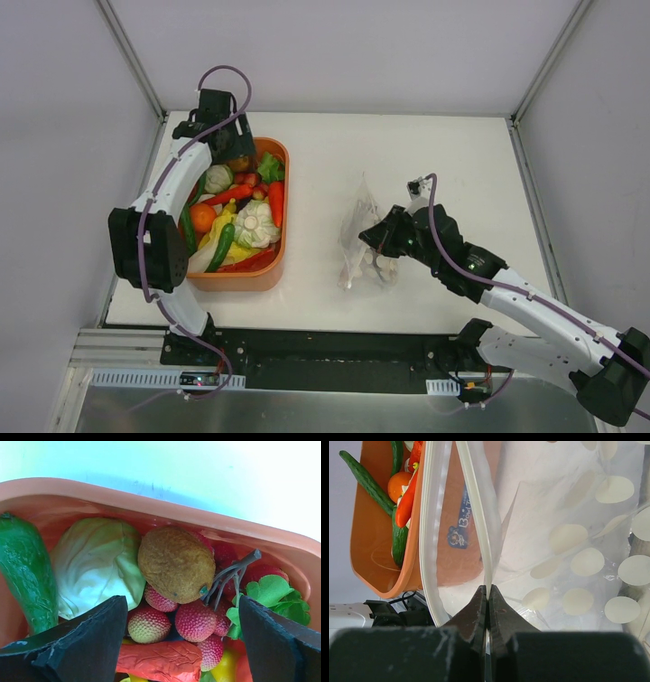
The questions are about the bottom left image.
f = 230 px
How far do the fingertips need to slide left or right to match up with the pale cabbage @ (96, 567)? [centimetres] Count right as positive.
-6.5

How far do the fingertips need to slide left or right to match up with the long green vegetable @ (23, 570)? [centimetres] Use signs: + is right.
-8.9

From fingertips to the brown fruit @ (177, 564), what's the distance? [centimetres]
2.4

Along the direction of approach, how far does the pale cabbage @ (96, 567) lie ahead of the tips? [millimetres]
33

